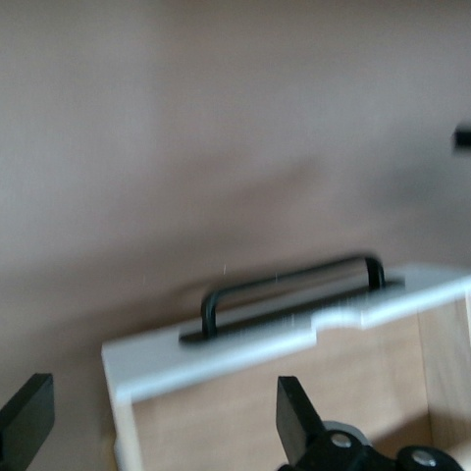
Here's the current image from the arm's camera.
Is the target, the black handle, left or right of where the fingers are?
right
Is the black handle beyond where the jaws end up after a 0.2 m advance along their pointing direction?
no
